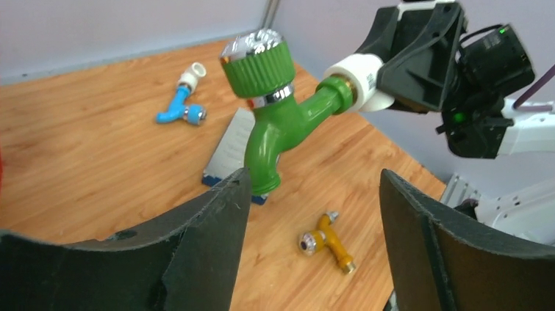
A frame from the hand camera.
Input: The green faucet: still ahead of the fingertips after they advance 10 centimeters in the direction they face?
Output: no
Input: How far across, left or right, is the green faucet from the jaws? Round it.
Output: 3 centimeters left to line up with the green faucet.
